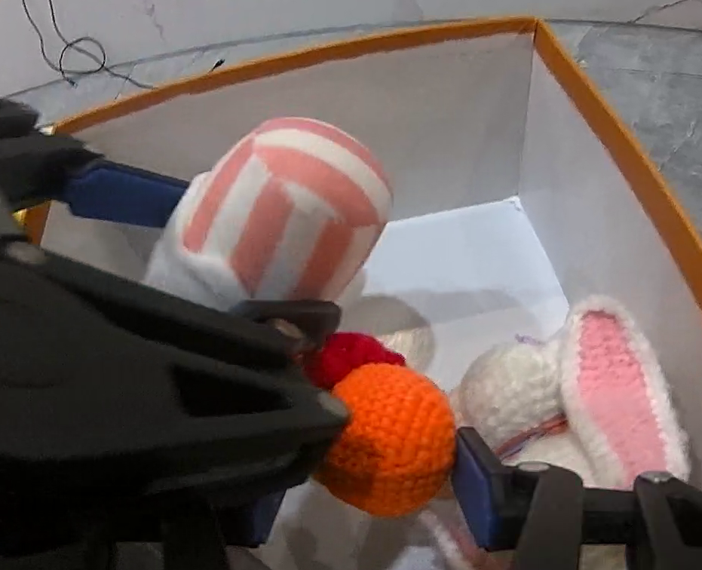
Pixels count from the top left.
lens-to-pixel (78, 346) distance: 8.1 cm
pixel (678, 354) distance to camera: 16.0 cm
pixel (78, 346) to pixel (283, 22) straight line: 126.3 cm
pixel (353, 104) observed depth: 23.9 cm
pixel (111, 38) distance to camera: 120.6 cm
